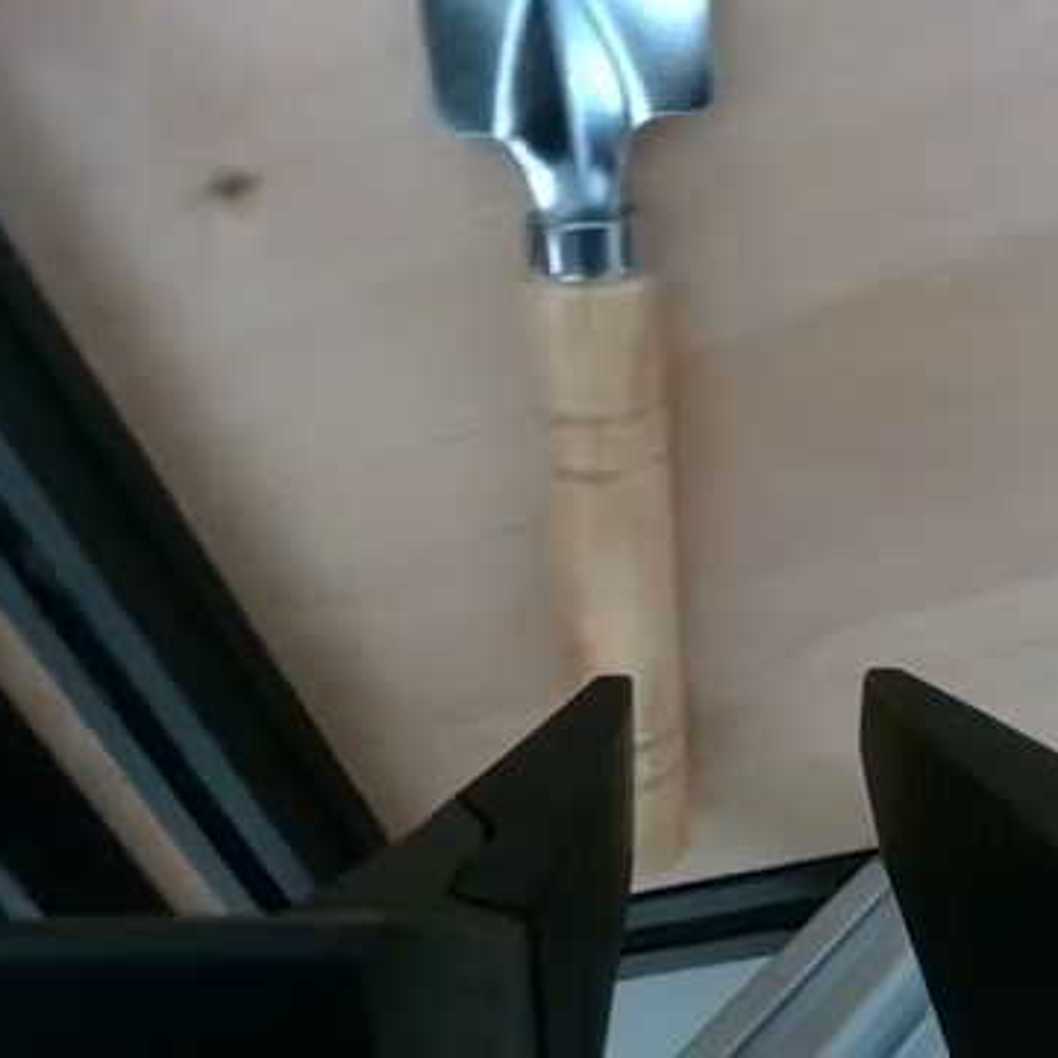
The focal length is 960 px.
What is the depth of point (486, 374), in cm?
13.3
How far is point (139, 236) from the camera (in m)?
0.130
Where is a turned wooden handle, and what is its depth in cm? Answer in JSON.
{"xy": [595, 318], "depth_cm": 12.0}
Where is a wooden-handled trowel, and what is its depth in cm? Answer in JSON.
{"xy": [562, 72], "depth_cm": 11.0}
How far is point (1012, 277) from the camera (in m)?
0.116
